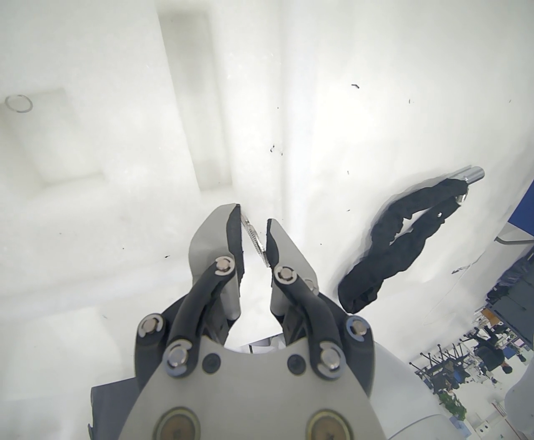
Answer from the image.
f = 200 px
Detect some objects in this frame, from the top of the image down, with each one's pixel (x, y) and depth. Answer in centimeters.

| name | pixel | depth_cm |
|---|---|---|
| metal ring | [351, 319] | 7.4 |
| metal ring | [335, 374] | 5.5 |

